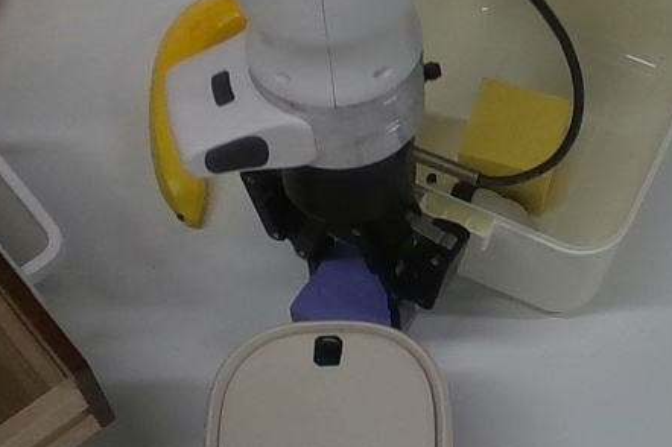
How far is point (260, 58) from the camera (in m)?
0.641
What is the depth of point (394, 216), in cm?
74.3
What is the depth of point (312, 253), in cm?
82.6
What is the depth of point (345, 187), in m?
0.701
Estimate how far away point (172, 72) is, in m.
0.685
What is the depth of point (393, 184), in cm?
71.6
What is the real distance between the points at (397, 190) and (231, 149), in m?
0.103
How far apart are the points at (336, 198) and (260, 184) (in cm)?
9.2
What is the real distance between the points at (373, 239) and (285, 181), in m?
0.068
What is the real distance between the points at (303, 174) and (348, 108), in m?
0.070
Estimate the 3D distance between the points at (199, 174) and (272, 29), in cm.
9.8
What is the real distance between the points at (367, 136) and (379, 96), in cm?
2.5
